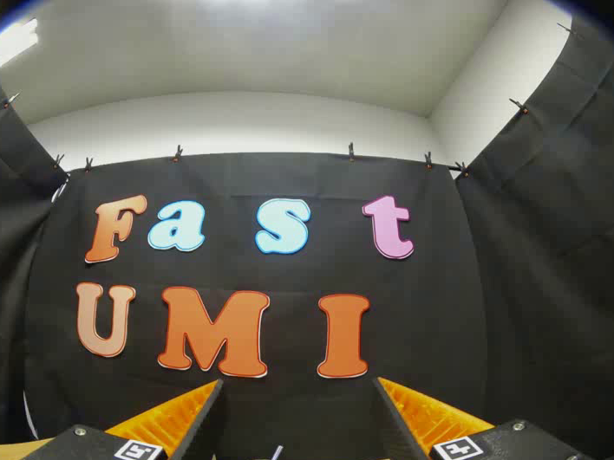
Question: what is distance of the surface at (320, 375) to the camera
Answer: approx. 0.697 m

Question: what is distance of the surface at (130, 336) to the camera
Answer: approx. 0.710 m

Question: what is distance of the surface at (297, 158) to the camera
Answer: approx. 1.189 m

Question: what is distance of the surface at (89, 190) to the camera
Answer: approx. 1.091 m

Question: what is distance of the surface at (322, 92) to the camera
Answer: approx. 2.264 m

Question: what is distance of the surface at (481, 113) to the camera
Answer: approx. 1.634 m

